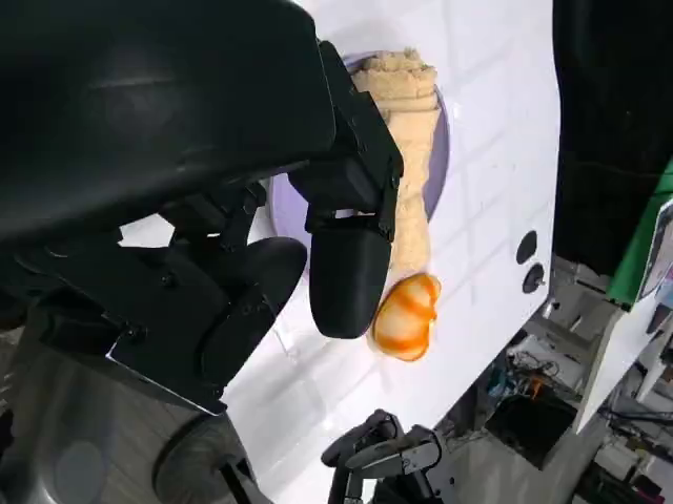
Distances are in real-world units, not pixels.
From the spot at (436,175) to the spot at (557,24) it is fifty-eight centimetres.
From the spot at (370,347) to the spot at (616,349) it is one hundred centimetres.
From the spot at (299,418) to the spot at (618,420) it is two hundred forty-nine centimetres.
